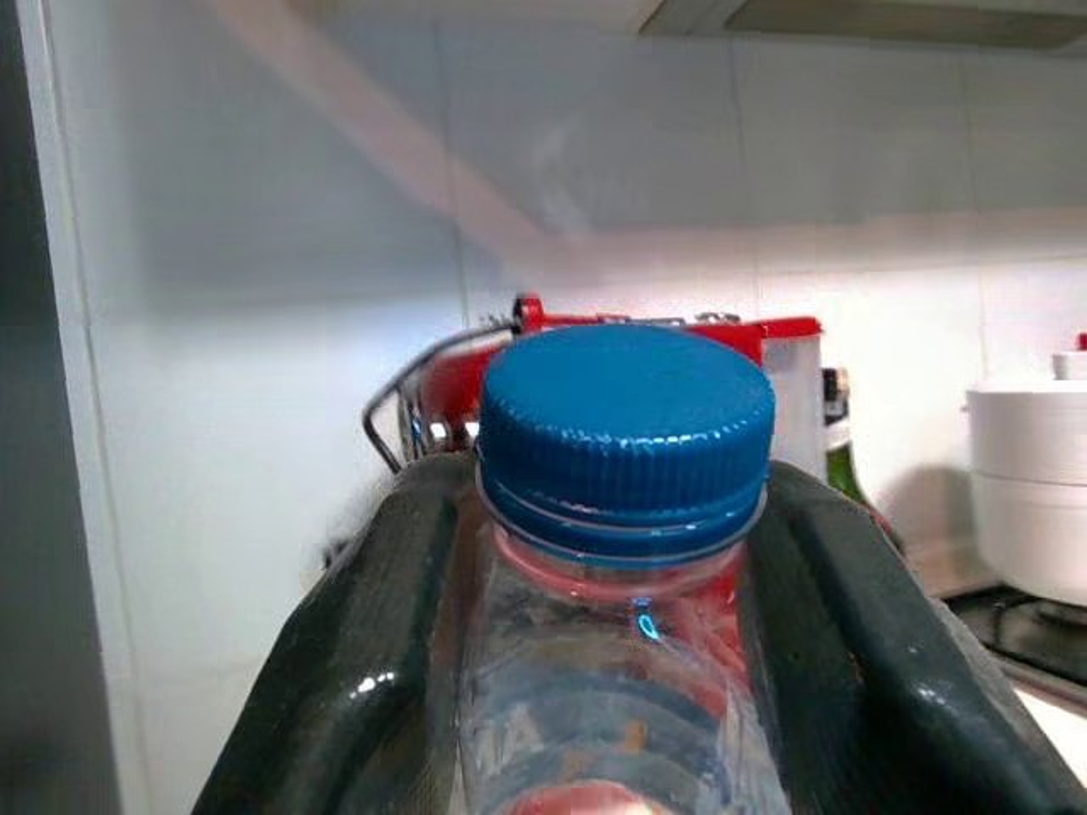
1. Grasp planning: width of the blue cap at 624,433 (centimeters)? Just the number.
2.8
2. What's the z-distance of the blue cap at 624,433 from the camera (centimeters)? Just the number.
6.1
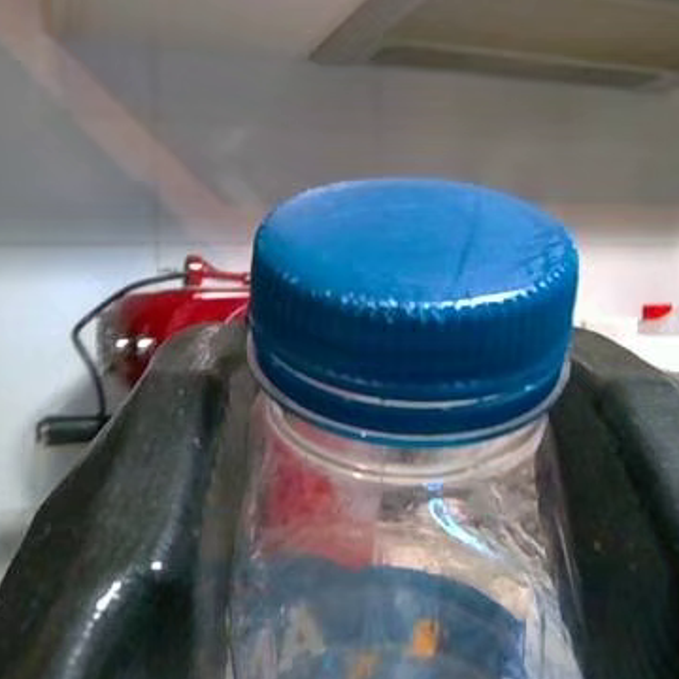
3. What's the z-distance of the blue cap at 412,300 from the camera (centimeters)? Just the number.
6.1
